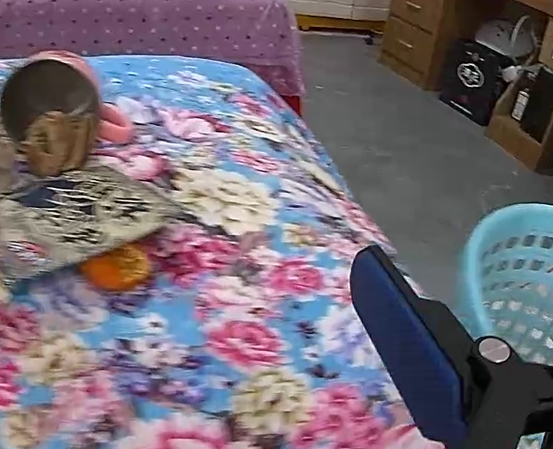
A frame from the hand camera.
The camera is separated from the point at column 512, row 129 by 1693 millimetres.
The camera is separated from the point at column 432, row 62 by 2035 millimetres.
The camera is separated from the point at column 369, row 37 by 2729 millimetres.
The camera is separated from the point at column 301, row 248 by 289 millimetres.
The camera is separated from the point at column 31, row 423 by 165 millimetres.
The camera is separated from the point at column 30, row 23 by 810 millimetres.
